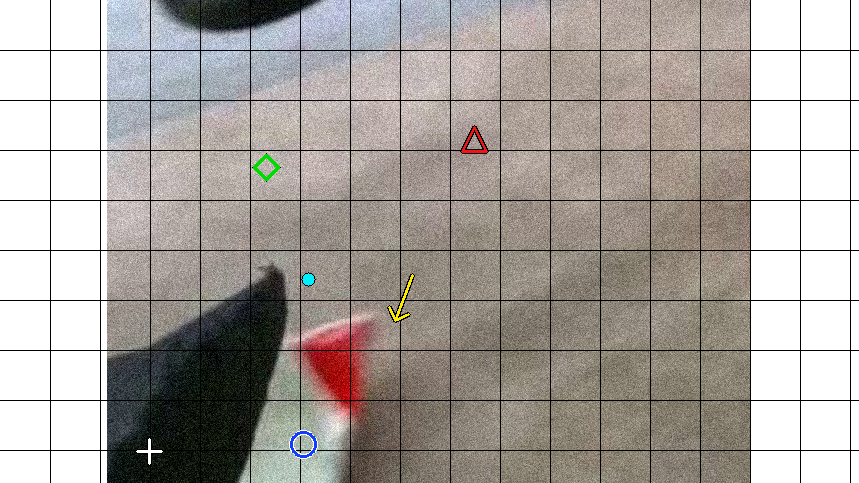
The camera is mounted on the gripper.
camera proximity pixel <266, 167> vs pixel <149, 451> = pixel <149, 451>
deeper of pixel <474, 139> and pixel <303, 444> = pixel <474, 139>
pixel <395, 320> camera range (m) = 0.476
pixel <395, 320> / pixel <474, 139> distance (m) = 0.226
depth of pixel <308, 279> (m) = 0.538
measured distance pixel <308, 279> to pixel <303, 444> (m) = 0.194
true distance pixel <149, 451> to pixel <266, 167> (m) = 0.625
